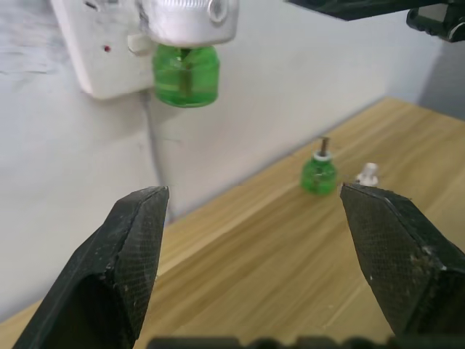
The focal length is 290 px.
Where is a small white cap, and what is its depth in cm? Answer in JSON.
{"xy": [368, 173], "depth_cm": 35.8}
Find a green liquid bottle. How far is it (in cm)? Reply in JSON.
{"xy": [184, 74], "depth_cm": 16.3}
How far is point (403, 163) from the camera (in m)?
0.410
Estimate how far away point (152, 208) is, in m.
0.086
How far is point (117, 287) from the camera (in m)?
0.062
